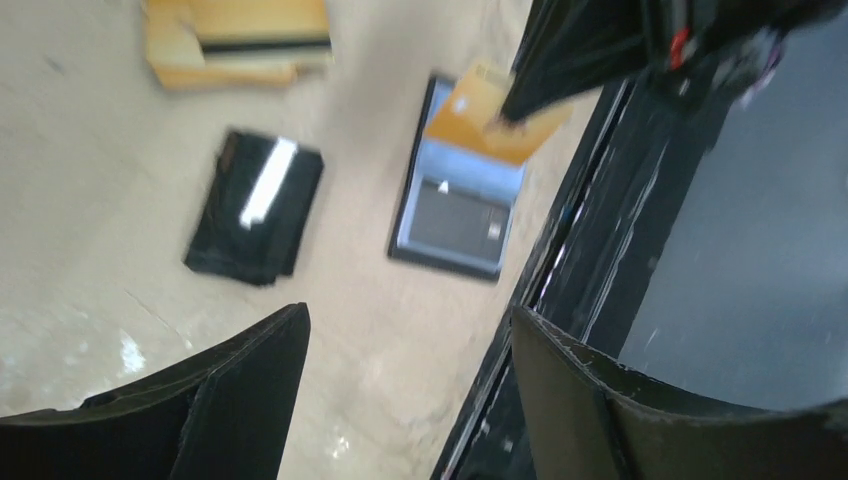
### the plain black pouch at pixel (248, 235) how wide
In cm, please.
~6.4cm.

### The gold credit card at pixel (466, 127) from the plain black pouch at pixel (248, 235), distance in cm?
~16.2cm.

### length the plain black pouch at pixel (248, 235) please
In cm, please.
~9.9cm.

